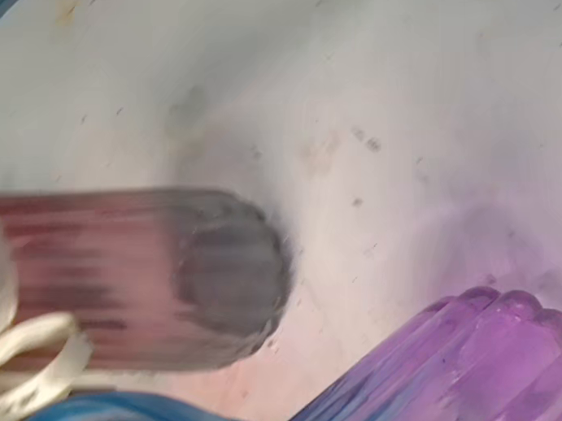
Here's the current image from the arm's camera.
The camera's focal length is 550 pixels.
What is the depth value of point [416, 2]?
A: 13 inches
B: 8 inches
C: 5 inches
A

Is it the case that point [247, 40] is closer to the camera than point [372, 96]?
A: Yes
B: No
B

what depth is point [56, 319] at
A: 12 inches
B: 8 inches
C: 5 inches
B

